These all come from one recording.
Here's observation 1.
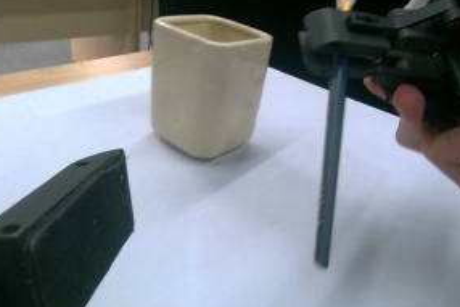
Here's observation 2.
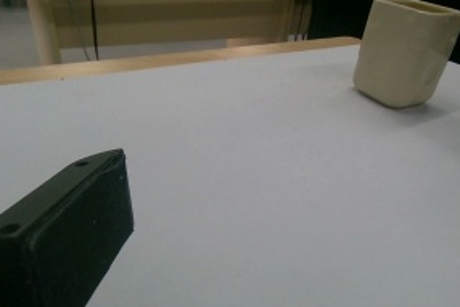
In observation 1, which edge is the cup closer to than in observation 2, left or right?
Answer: left
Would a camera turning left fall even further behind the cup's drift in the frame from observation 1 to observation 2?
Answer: yes
